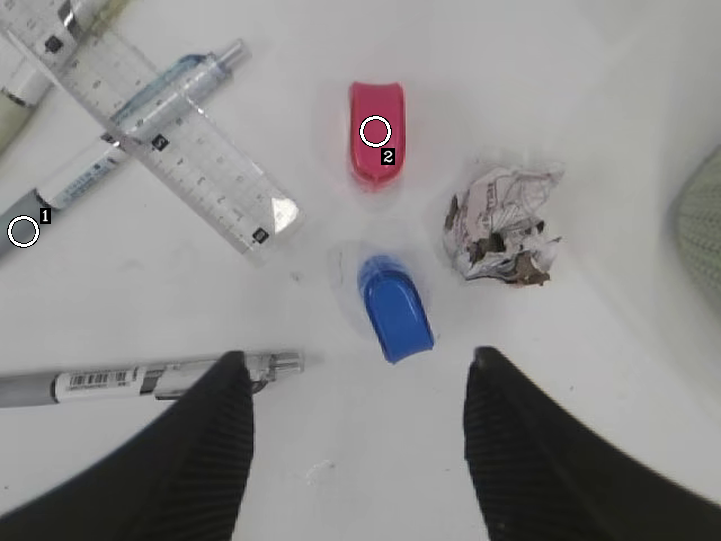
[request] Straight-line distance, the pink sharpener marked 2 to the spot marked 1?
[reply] 138 millimetres
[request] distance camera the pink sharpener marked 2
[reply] 185 millimetres
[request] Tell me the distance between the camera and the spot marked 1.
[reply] 209 millimetres
